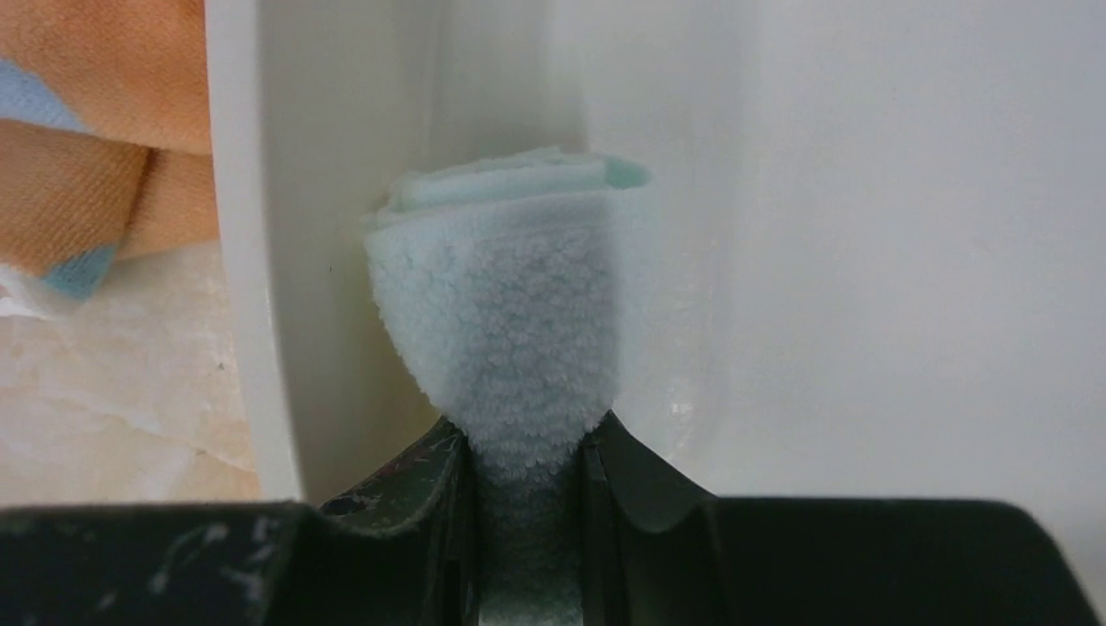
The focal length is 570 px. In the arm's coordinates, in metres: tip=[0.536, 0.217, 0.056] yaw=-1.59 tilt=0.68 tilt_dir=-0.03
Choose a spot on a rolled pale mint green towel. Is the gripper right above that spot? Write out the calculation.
Rolled pale mint green towel: at (501, 295)
Spot straight below the gripper: (538, 394)
Offset right in the image ≈ -0.007 m
Offset up in the image ≈ 0.033 m
Image right, in the arm's axes = (cos(yaw), sin(yaw)) = (cos(-1.59), sin(-1.59)) = (-0.019, -1.000)
Image up, in the arm's axes = (-sin(yaw), cos(yaw)) = (1.000, -0.019)
Move = offset right × image right + offset up × image up = -0.007 × (-0.019, -1.000) + 0.033 × (1.000, -0.019) = (0.033, 0.006) m
Target = tip + move = (0.536, 0.217) + (0.033, 0.006) = (0.569, 0.223) m
Length of the move = √(0.033² + 0.006²) = 0.034 m
Lined up (within 0.02 m)? 0.034 ≥ 0.02, so no
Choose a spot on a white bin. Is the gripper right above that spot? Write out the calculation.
White bin: at (847, 260)
Spot straight below the gripper: (538, 394)
Offset right in the image ≈ 0.091 m
Offset up in the image ≈ 0.034 m
Image right, in the arm's axes = (cos(yaw), sin(yaw)) = (cos(-1.59), sin(-1.59)) = (-0.019, -1.000)
Image up, in the arm's axes = (-sin(yaw), cos(yaw)) = (1.000, -0.019)
Move = offset right × image right + offset up × image up = 0.091 × (-0.019, -1.000) + 0.034 × (1.000, -0.019) = (0.032, -0.092) m
Target = tip + move = (0.536, 0.217) + (0.032, -0.092) = (0.568, 0.125) m
Length of the move = √(0.032² + (-0.092)²) = 0.097 m
Lined up (within 0.02 m)? 0.097 ≥ 0.02, so no
